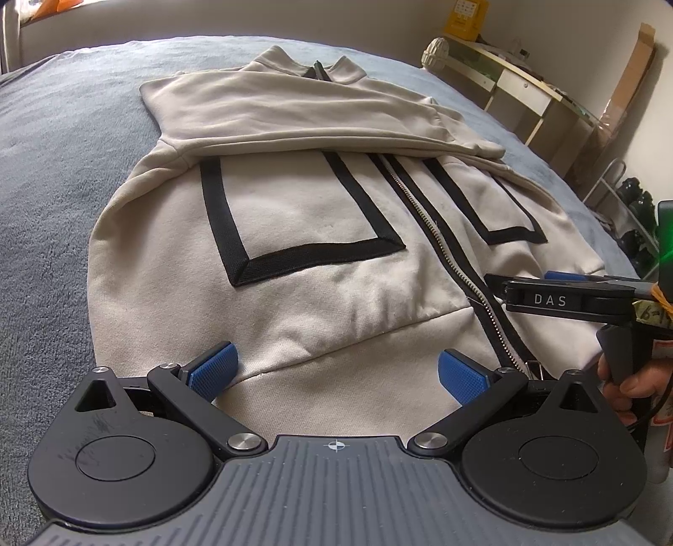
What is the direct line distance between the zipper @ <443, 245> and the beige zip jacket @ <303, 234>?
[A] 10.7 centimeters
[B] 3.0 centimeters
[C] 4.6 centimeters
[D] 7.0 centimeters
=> [A]
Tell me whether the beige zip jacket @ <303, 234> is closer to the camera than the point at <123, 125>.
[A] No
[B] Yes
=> [B]
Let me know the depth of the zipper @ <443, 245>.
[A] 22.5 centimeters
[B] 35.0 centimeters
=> [A]
